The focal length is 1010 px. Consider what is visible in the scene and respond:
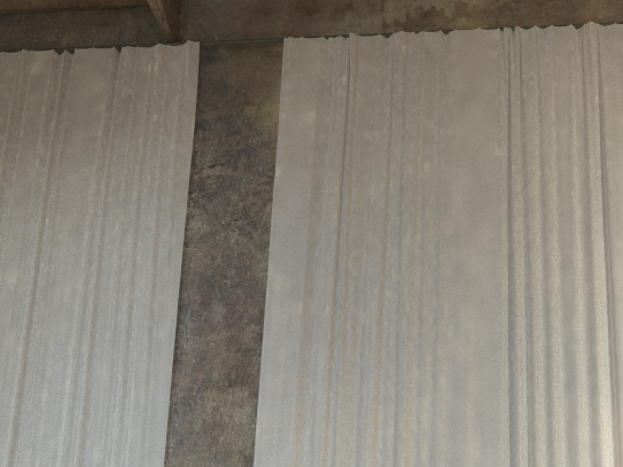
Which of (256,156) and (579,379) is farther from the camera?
(256,156)

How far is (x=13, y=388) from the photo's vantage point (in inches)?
424

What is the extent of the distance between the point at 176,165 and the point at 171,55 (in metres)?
1.47

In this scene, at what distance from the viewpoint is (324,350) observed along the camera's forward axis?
33.7 feet

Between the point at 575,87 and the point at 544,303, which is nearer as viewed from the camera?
the point at 544,303

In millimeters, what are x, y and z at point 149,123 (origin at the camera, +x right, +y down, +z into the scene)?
(-1794, -1192, 12051)

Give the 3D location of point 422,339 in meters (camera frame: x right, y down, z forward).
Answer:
(1.12, 1.05, 10.18)

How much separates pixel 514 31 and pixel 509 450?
16.1 ft

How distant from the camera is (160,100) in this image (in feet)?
39.9

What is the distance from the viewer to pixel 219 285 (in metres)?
11.1

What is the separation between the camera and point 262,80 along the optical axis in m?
12.2

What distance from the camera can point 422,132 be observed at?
11.4 metres

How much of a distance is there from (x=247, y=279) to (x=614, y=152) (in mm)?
4143

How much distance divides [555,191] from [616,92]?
53.2 inches

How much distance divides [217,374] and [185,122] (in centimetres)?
302

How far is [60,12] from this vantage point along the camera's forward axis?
13195 millimetres

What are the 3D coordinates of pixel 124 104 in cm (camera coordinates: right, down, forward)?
(-209, -140, 1221)

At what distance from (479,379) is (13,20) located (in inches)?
288

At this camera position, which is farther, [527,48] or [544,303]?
[527,48]

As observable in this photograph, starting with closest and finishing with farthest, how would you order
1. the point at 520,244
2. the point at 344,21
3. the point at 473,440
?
the point at 473,440 → the point at 520,244 → the point at 344,21

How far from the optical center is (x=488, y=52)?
38.3ft

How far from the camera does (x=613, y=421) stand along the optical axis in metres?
9.49

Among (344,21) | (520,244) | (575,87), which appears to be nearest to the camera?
(520,244)
